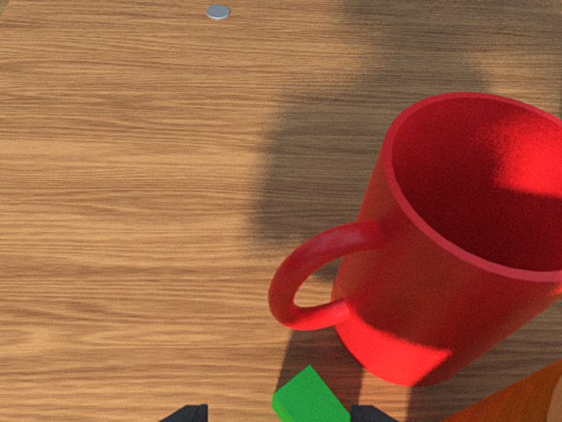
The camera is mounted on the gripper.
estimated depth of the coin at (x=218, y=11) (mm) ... 373
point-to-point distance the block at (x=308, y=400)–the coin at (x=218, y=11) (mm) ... 323
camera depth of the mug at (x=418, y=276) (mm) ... 134
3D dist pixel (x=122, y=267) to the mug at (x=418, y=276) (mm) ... 160
